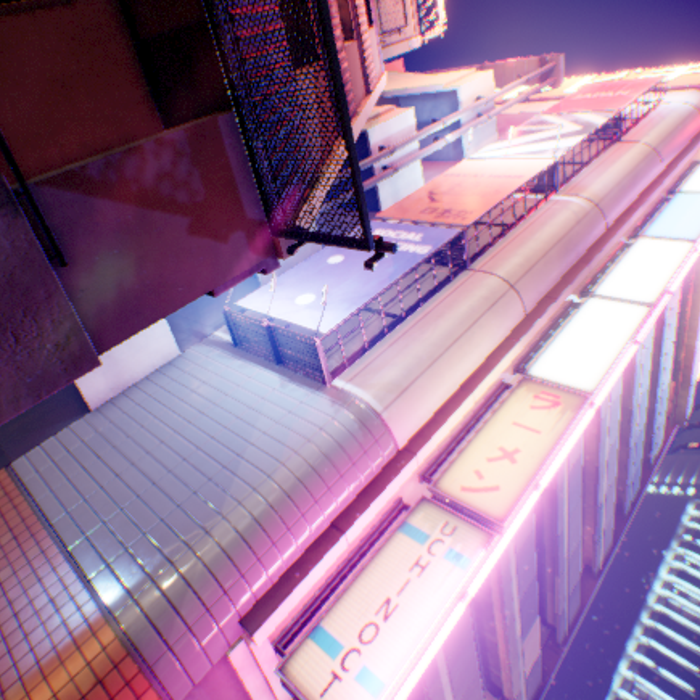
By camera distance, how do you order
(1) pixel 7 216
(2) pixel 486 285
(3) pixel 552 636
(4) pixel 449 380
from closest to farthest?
(1) pixel 7 216, (4) pixel 449 380, (2) pixel 486 285, (3) pixel 552 636

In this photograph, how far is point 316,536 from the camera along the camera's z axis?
761 centimetres

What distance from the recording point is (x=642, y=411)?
2099 cm

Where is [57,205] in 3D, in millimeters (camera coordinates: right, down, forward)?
(-1974, -980, 3264)

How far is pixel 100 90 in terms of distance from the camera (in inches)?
170

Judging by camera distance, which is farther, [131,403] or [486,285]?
[486,285]

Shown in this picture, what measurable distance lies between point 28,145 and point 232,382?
6.08 meters

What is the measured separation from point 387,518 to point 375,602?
4.75 ft

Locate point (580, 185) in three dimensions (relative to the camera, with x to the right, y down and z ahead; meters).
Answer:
(6.19, -4.50, 14.07)

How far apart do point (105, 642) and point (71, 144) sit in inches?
214

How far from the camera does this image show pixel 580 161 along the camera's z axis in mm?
14761

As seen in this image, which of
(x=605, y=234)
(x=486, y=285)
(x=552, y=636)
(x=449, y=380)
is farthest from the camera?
(x=552, y=636)

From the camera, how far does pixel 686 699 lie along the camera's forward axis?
2001 inches

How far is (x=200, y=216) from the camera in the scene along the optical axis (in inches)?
161

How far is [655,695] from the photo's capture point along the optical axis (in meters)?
51.4

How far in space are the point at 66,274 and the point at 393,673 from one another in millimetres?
6169

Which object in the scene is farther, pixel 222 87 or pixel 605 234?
pixel 605 234

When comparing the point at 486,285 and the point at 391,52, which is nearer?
the point at 486,285

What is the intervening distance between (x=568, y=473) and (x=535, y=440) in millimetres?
7126

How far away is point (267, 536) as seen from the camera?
7.10 meters

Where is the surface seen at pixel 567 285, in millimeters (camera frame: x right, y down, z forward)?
(4810, -1491, 11778)

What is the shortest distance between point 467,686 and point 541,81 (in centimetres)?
2064

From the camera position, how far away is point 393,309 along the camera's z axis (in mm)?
10649
